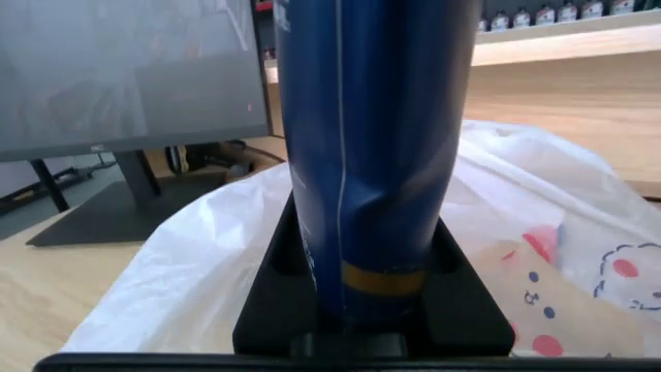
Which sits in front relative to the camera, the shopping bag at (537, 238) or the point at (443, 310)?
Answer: point at (443, 310)
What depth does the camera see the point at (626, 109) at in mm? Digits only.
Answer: 320
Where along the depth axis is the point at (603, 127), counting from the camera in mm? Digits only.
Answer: 336
